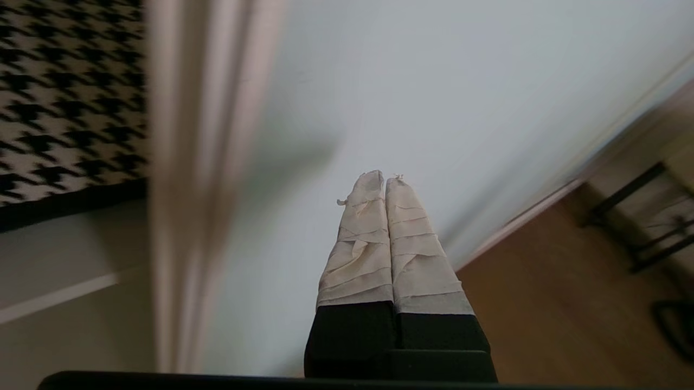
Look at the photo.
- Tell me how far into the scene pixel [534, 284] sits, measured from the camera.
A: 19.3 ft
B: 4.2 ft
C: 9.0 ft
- B
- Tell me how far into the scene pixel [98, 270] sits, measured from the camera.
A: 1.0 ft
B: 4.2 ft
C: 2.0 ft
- A
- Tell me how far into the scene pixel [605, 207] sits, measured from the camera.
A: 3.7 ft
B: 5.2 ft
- B
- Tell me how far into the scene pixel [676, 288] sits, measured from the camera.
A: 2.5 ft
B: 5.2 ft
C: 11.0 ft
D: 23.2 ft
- B
